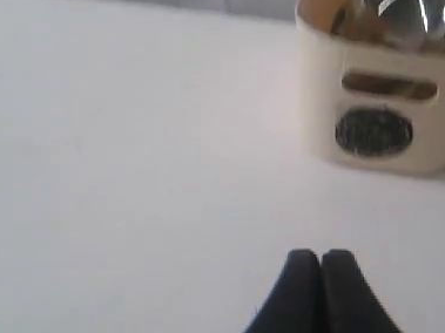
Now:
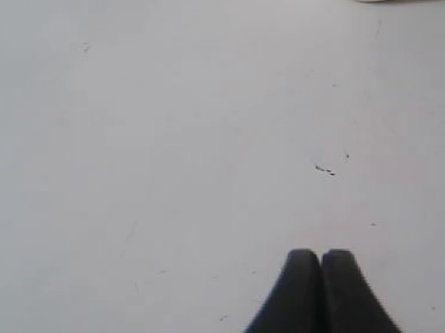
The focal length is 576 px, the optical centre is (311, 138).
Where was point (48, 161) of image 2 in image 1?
[34, 261]
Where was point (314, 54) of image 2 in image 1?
[277, 202]
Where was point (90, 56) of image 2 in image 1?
[84, 157]
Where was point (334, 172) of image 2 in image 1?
hidden
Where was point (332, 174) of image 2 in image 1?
hidden
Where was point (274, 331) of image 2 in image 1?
on the gripper
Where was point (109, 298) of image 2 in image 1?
out of view
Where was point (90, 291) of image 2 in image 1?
out of view
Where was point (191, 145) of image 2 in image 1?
[161, 273]
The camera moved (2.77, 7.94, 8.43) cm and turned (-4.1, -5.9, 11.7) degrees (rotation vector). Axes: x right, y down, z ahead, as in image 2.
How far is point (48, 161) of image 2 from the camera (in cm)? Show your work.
In image 1: (34, 261)
Lens distortion: small
With the camera's turn undone = (34, 261) rotated by (4.1, 5.9, -11.7) degrees = (131, 259)
Disparity in y = 259 − 161 = 98 px
Pixels from centre = 259 − 138 = 121 px
Depth = (focal length × move down − pixels from centre × move ahead) ÷ disparity = (576 × 7.94 − 121 × 8.43) ÷ 98 = (4573.44 − 1020.03) ÷ 98 = 3553.41 ÷ 98 = 36.3 cm
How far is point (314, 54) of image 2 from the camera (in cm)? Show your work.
In image 1: (277, 202)
Lens distortion: small
With the camera's turn undone = (277, 202) rotated by (4.1, 5.9, -11.7) degrees = (345, 160)
Disparity in y = 160 − 54 = 106 px
Pixels from centre = 160 − 138 = 22 px
Depth = (focal length × move down − pixels from centre × move ahead) ÷ disparity = (576 × 7.94 − 22 × 8.43) ÷ 106 = (4573.44 − 185.46) ÷ 106 = 4387.98 ÷ 106 = 41.4 cm
